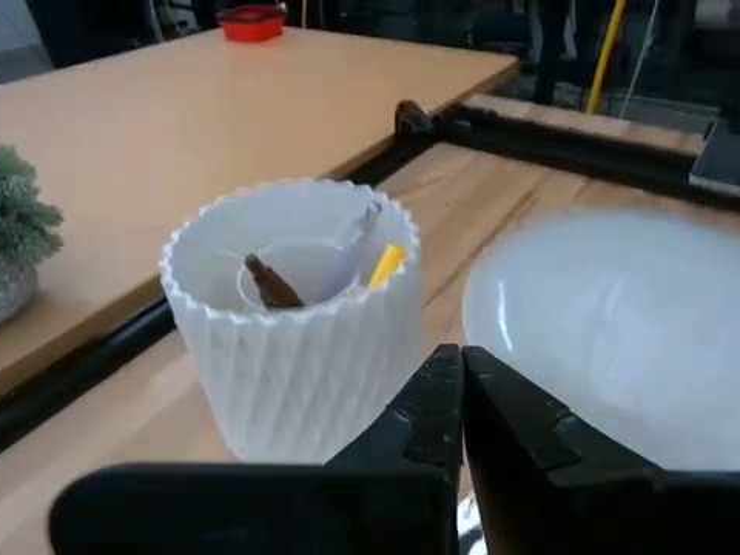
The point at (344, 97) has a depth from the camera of 78.4 centimeters.
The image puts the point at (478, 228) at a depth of 45.8 centimeters.
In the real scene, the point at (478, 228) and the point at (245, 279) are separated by 26.6 centimeters, point to point.
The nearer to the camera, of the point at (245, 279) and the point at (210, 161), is the point at (245, 279).
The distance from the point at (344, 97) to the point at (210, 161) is 26.3 centimeters.
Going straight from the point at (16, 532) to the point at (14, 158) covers 24.5 centimeters.
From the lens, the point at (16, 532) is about 26.4 centimeters away.
